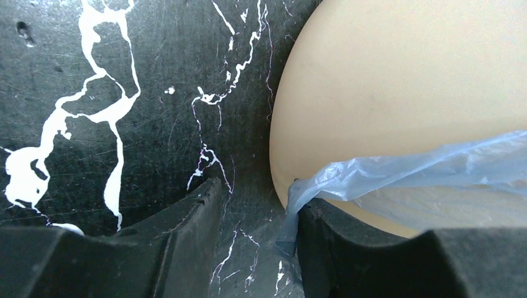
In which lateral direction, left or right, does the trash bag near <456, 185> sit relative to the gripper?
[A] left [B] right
B
